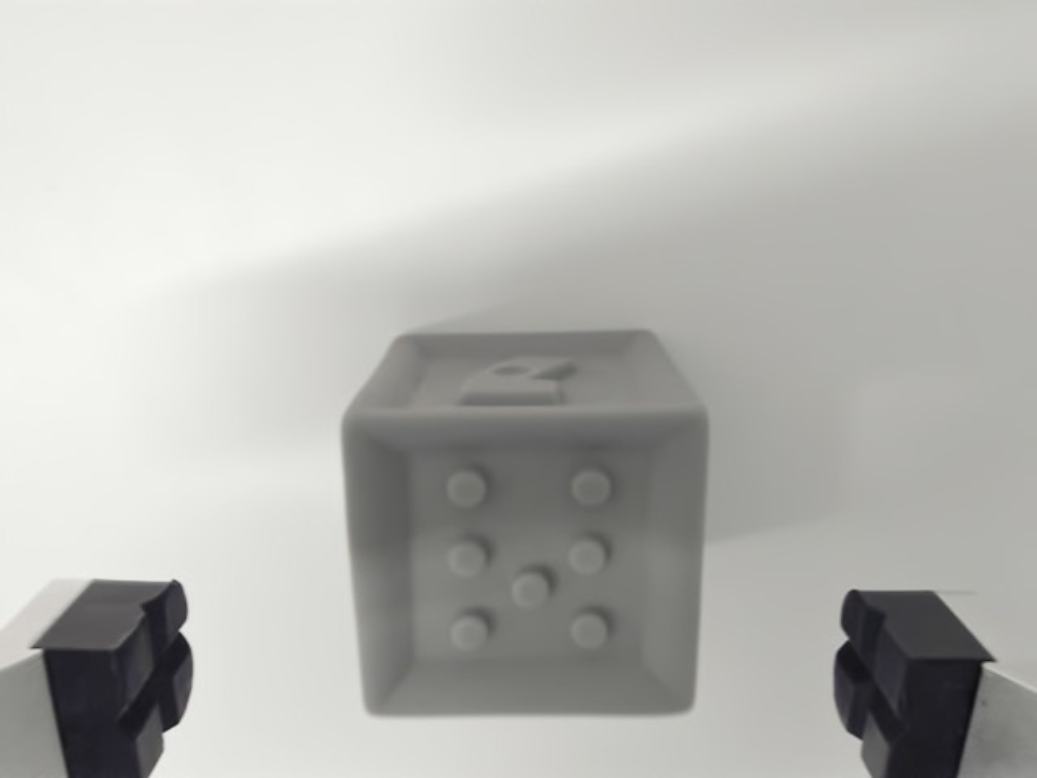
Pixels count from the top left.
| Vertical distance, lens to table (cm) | 16.5 |
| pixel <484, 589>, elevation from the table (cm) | 5.0 |
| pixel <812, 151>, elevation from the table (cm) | 0.0 |
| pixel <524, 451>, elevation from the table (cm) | 5.0 |
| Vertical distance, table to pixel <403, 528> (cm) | 5.1 |
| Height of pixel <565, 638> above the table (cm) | 5.0 |
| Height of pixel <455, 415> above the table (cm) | 5.0 |
